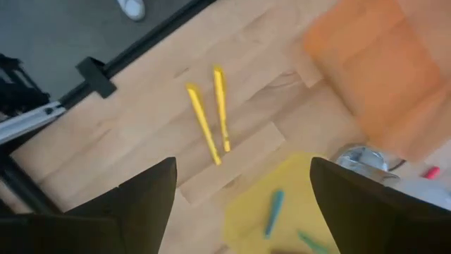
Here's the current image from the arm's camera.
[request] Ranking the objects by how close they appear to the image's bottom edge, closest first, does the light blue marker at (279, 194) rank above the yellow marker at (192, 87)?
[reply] yes
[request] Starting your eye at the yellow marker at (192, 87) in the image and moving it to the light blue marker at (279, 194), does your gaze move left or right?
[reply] right
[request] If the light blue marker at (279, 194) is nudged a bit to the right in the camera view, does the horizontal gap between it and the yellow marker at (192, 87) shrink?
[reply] no
